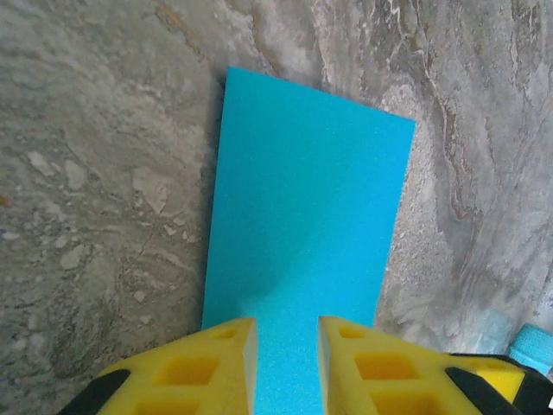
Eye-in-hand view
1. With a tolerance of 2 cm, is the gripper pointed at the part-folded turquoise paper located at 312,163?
no
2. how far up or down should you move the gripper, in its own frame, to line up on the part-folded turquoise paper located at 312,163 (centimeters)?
Up: 3.9 cm.
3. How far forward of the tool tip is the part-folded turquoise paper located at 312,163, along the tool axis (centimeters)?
About 3.1 cm.
